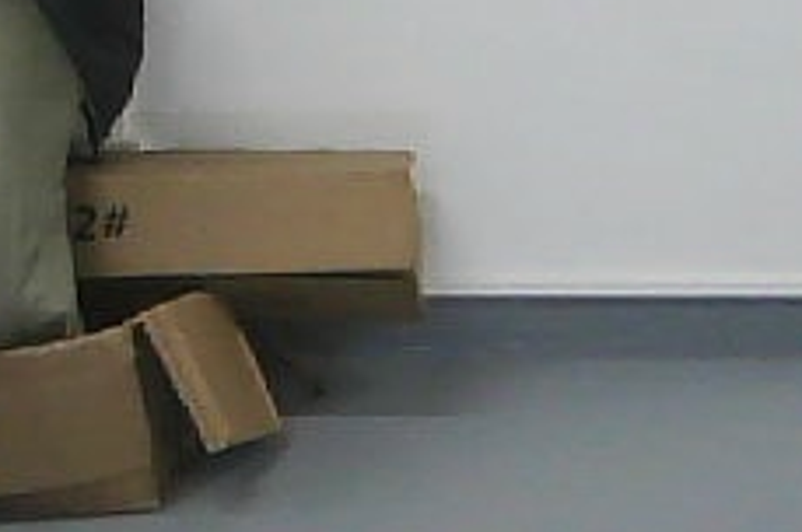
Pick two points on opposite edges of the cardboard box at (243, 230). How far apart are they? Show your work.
True size ≈ 23.5 cm
Opposite edges: (243, 152), (243, 313)
Apparent size = 313 - 152 = 161 px
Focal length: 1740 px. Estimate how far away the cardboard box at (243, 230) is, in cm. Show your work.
Distance from the camera = focal length × true size / apparent size = 1740 × 23.5 / 161 = 254.0 cm
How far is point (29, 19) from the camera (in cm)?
226.2
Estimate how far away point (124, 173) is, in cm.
240.0
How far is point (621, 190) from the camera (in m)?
2.65
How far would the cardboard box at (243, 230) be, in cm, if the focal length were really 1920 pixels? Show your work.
Distance from the camera = focal length × true size / apparent size = 1920 × 23.5 / 161 = 280.2 cm
